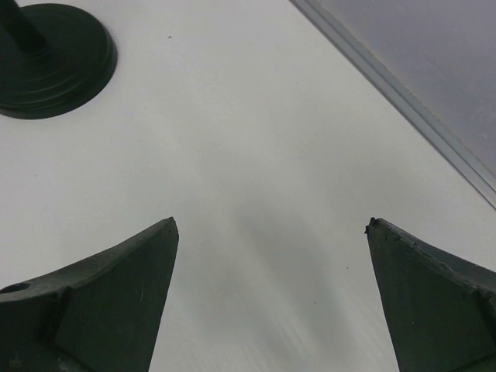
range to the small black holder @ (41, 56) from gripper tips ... 24.4 cm
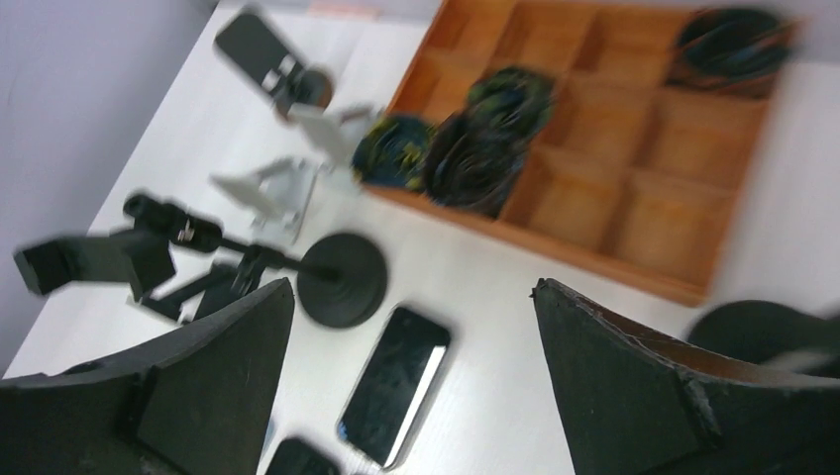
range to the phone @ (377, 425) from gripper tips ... 31.9 cm
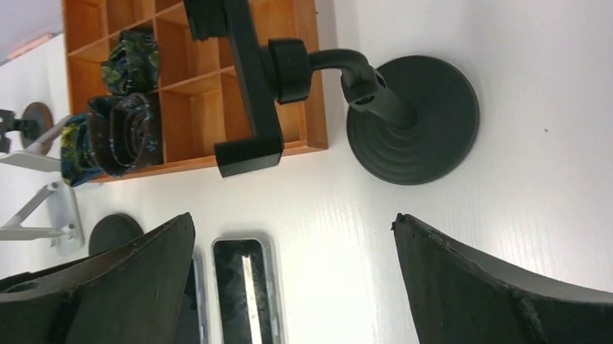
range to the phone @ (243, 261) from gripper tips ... 25.6 cm
